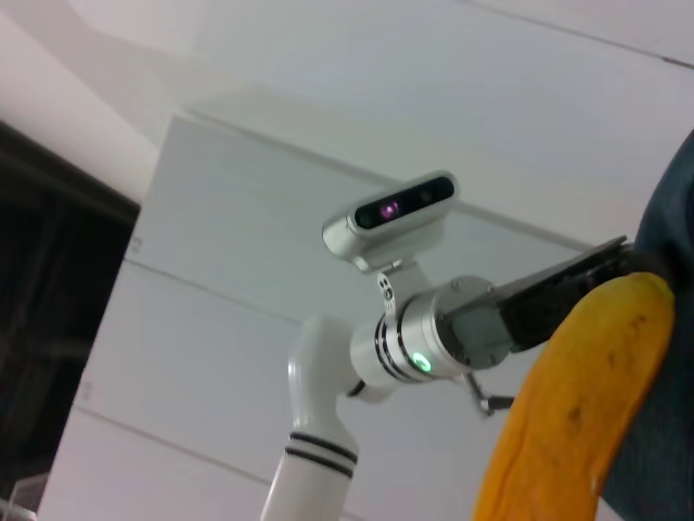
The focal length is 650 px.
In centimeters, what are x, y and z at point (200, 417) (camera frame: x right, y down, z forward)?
(-30.8, 30.9, 131.8)

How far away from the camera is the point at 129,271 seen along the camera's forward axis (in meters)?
1.346

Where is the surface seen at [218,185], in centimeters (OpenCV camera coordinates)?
(-27.3, -15.7, 132.5)

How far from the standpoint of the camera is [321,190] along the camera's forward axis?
129.3cm

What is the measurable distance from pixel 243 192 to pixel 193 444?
1.683ft

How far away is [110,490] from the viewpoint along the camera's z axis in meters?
1.336

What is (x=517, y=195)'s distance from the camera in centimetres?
107.0

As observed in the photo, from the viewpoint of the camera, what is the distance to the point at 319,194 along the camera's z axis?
4.244 feet

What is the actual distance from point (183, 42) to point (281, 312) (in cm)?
54.9

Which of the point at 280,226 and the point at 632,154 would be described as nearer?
the point at 632,154

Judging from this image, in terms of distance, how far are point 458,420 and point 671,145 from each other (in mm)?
738

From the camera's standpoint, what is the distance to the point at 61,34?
108.4cm

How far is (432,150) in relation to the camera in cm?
101.4

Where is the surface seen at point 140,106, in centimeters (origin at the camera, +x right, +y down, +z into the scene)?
(-43.2, -31.5, 133.8)

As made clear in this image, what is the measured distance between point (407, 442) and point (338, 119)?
2.200 feet

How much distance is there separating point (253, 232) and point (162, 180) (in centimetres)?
22.0

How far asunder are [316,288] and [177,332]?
0.978 feet

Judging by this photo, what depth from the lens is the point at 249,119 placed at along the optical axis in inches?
46.72

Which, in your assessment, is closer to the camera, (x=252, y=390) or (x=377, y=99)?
(x=377, y=99)

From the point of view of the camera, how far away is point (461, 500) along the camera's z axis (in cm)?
131.2
